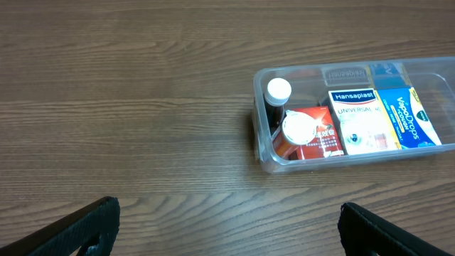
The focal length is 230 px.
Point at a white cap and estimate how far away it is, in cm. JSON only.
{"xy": [277, 94], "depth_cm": 27.4}
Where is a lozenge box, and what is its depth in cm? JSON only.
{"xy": [416, 132], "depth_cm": 35.5}
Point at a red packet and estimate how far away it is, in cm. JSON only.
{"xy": [323, 148], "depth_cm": 33.4}
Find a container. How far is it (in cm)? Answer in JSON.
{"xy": [427, 74], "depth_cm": 36.1}
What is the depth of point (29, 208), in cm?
31.2
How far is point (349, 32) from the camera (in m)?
0.47
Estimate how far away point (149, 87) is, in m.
0.40
